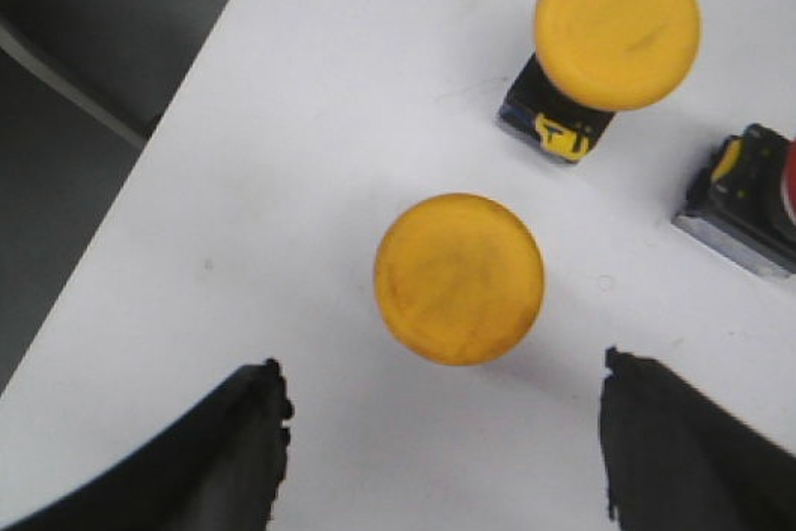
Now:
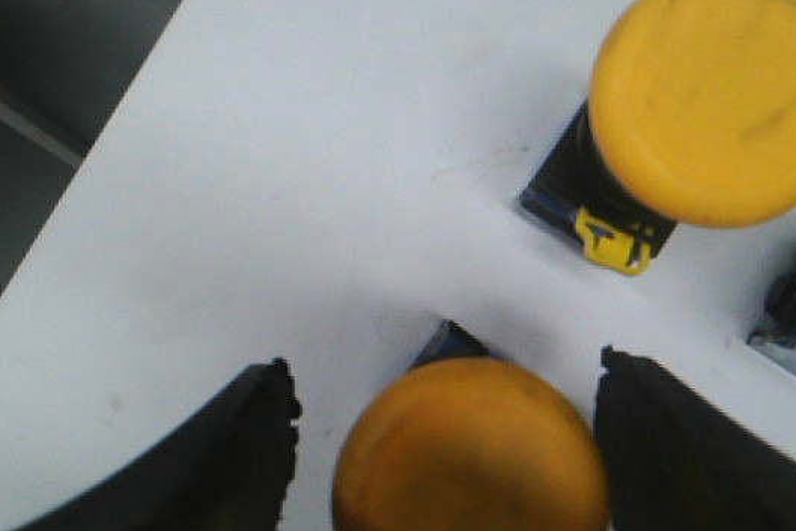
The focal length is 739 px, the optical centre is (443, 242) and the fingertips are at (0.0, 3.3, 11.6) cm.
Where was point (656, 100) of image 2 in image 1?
[572, 28]
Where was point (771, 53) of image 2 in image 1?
out of view
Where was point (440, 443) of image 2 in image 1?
[438, 240]
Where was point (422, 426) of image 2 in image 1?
[426, 230]
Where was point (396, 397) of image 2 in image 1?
[409, 215]
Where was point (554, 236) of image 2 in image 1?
[526, 142]
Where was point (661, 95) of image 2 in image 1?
[575, 25]
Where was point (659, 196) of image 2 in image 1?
[578, 90]
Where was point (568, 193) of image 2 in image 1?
[530, 103]
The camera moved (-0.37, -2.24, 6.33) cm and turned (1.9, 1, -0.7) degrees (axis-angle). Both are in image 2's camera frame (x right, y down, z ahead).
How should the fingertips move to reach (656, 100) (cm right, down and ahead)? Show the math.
Match in image 1: (572, 28)
Lens distortion: small
Corrected for the turn = (572, 28) rotated by (-1.9, -1, 0.7) degrees = (560, 56)
Shift in x = 560 - 656 = -96 px
Pixels from centre = 560 - 443 = 117 px
Depth = (focal length · move right - pixels from centre · move ahead) / shift = (739 · (-0.37) - 117 · 6.33) / (-96) = (-273.43 - 740.61) / (-96) = -1014.04 / (-96) = 10.6 cm
Right of the camera = (x - centre x) · depth / focal length = (656 - 443) · 10.6 / 739 = 3.1 cm
Down from the camera = (y - centre y) · depth / focal length = (100 - 242) · 10.6 / 739 = -2.0 cm
From the fingertips = (right, down, depth) - fingertips = (3.1, -2.0, 10.6) - (0.0, 3.3, 11.6) = (3.1, -5.3, -1.0) cm
Is that point where the fingertips would close? no
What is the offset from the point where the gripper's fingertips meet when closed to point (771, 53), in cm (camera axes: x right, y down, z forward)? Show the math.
Match in image 1: out of view, so can't triangulate
Depth ≈ 11.1 cm
Right of the camera = (x - centre x) · depth / focal length = (771 - 443) · 11.1 / 739 = 4.9 cm
Down from the camera = (y - centre y) · depth / focal length = (53 - 242) · 11.1 / 739 = -2.8 cm
From the fingertips = (right, down, depth) - fingertips = (4.9, -2.8, 11.1) - (0.0, 3.3, 11.6) = (4.9, -6.1, -0.5) cm
Is that point where the fingertips would close? no
